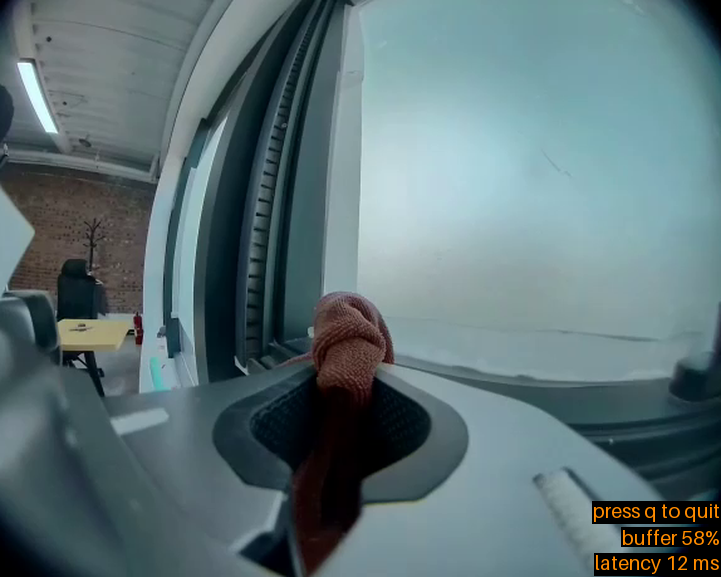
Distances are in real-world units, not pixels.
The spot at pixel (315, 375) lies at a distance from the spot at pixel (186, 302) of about 1301 millimetres.
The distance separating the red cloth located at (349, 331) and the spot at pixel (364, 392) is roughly 29 millimetres.
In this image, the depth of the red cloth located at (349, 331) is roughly 90 millimetres.
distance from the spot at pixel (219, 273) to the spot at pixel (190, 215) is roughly 1407 millimetres
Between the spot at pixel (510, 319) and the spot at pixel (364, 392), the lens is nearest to the spot at pixel (364, 392).
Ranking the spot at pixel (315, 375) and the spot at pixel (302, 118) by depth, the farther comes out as the spot at pixel (302, 118).
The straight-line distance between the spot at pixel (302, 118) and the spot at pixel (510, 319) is 285 millimetres.
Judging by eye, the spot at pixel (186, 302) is 891 millimetres from the camera.
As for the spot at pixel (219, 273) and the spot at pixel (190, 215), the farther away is the spot at pixel (190, 215).
